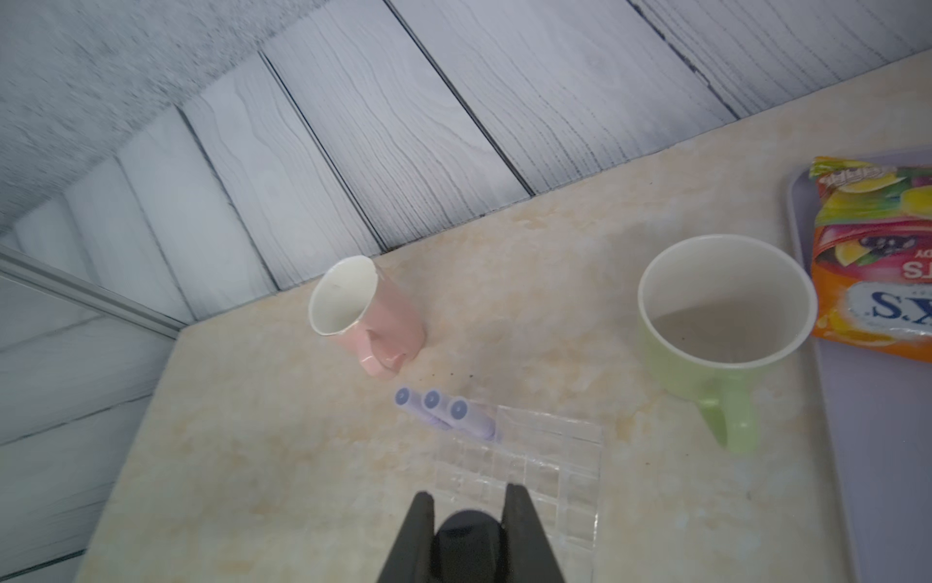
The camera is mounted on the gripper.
**What's your best estimate of how long the pink mug seen at (360, 324) is? Answer in a sentence.**
The longest measurement of the pink mug seen at (360, 324) is around 11.8 cm.

**In terms of distance to the camera, which is greater: the pink mug seen at (360, 324) or the green mug seen at (726, 294)? Answer in a sentence.**
In terms of distance to the camera, between the pink mug seen at (360, 324) and the green mug seen at (726, 294) the larger belongs to the pink mug.

